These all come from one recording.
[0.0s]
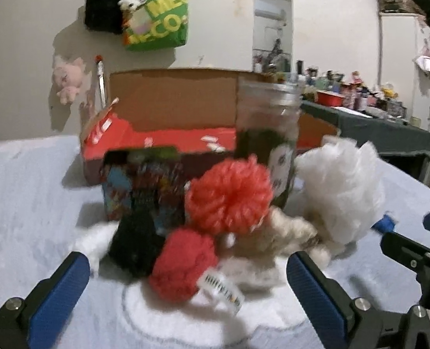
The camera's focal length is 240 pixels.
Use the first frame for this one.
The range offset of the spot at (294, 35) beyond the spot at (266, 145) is 117.2 cm.
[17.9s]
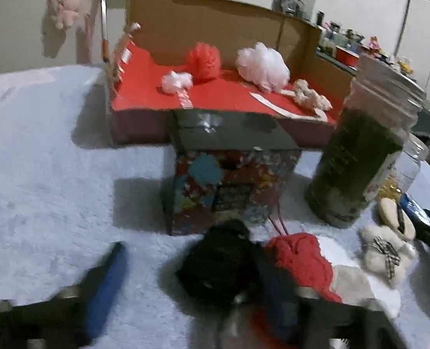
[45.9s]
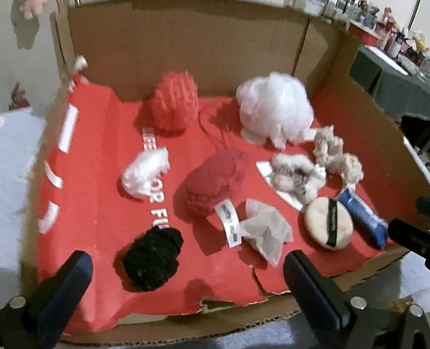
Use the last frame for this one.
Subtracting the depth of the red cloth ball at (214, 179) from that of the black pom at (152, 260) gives -4.3 cm.
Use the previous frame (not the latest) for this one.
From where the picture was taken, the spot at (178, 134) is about 11.1 cm away.
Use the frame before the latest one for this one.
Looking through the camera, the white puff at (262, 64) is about 34.2 cm away.
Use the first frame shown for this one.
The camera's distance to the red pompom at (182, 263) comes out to 12.9 cm.
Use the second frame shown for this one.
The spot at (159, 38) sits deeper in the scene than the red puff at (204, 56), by 4.8 cm.
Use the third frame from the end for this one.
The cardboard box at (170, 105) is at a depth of 49.9 cm.
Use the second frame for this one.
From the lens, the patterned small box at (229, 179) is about 12.2 cm away.
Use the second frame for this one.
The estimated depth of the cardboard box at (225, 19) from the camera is 36.3 cm.
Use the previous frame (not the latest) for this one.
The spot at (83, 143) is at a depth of 18.9 cm.
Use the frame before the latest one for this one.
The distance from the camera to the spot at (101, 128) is 20.9 cm.
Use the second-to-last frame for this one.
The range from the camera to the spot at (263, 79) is 35.4 cm.
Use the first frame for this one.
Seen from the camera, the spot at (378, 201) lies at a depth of 16.2 cm.
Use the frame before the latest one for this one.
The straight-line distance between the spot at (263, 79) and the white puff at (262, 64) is 2.5 cm.
